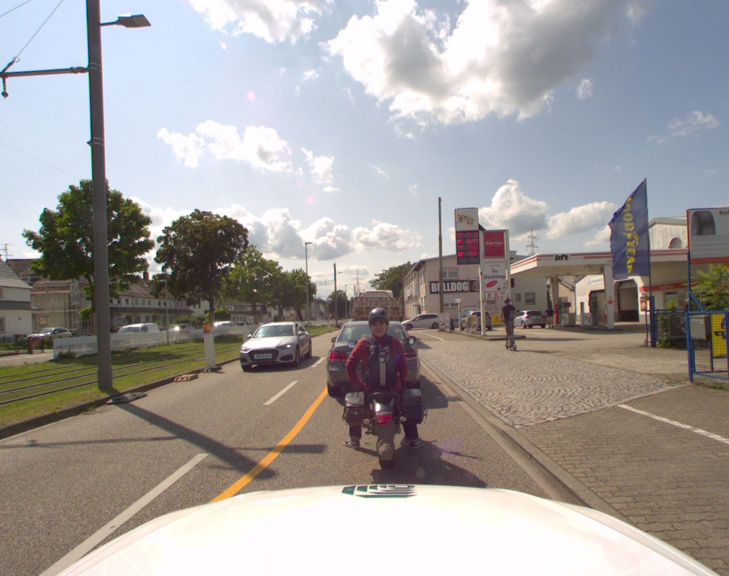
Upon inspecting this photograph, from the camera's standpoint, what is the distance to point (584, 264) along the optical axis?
28215mm

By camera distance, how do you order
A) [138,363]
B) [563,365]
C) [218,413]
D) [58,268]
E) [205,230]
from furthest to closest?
1. [205,230]
2. [58,268]
3. [138,363]
4. [563,365]
5. [218,413]

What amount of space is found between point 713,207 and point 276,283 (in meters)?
56.3

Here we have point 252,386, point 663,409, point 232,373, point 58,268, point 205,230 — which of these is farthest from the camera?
point 205,230

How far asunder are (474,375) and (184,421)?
22.0 ft

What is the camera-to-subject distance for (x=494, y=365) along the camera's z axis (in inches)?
481

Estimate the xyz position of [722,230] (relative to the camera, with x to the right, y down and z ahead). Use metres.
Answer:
(6.62, -1.04, 8.20)

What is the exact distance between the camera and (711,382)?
326 inches

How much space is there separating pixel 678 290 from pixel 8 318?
56379mm

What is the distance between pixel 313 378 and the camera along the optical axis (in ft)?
37.6

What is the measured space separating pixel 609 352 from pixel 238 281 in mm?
38339

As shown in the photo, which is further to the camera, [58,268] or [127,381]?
[58,268]

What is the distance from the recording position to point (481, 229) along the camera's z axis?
25744 mm

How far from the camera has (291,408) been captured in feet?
24.9

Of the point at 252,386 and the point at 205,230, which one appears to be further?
the point at 205,230

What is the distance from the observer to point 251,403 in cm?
821

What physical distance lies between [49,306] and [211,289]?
20.6 meters

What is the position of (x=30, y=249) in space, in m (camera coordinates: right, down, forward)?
(-17.38, -1.91, 23.66)

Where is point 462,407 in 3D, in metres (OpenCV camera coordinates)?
(1.67, 2.02, 7.43)

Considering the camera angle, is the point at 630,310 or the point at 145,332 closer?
the point at 145,332

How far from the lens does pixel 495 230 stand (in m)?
25.6

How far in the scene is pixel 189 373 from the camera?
1338cm

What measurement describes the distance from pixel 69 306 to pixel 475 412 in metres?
54.0
